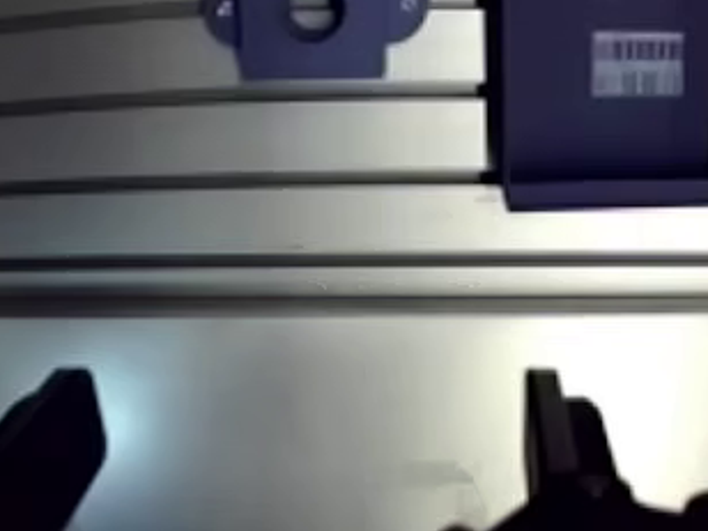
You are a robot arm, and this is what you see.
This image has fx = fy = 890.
Question: What is the distance between the spot at [8, 385] and the spot at [582, 345], measured point to point?
A) 0.375 m
B) 0.614 m
Answer: A

Question: What is the distance between the spot at [148, 77] and the spot at [164, 329], measured point to point?
A) 0.153 m
B) 0.374 m
C) 0.239 m
Answer: A

Question: What is the distance between the spot at [279, 453] and the spot at [109, 281], measured point to point?
A) 0.156 m
B) 0.043 m
C) 0.082 m
Answer: A

Question: How far is the spot at [8, 385] from me, looking through this camera?
A) 2.593 m
B) 5.591 m
C) 1.202 m
D) 0.557 m
Answer: D

Question: For this image, determine the depth of the spot at [640, 398].
A) 0.251 m
B) 0.530 m
C) 0.119 m
Answer: B

Question: How far is the spot at [164, 329] from me, looking through this camera?
A) 0.532 m
B) 4.218 m
C) 1.060 m
D) 2.115 m
Answer: A

Question: For this image, is the camera closer to the spot at [148, 77] or not, when compared with the spot at [279, 453]?
A) No
B) Yes
Answer: B

Question: Tell me the distance from the viewpoint to the spot at [109, 281].
A) 1.178 m
B) 0.795 m
C) 0.361 m
D) 0.536 m
Answer: D

